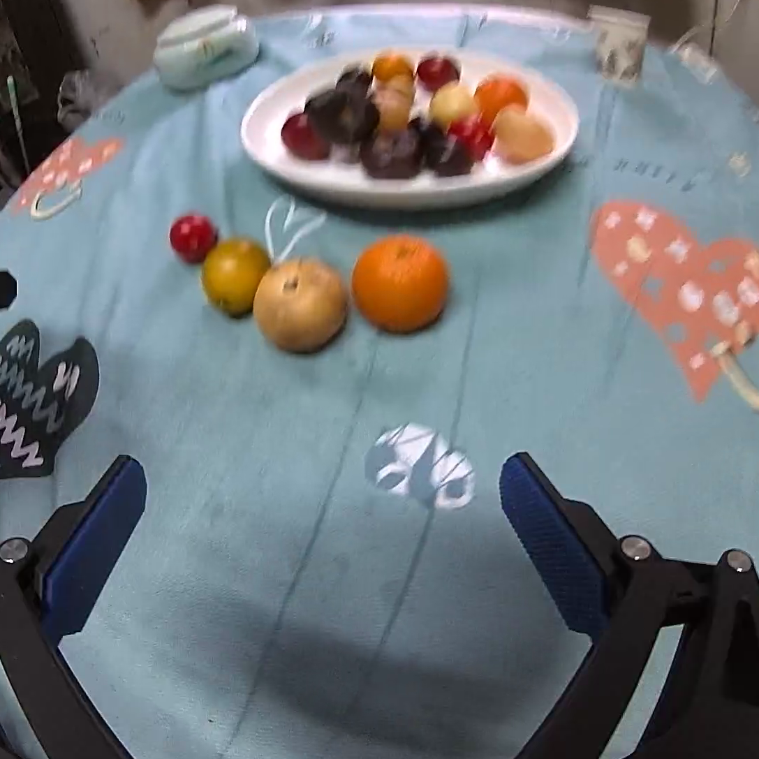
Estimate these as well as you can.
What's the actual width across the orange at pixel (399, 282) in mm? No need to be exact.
~43 millimeters.
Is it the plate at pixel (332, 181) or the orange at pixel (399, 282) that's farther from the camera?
The plate.
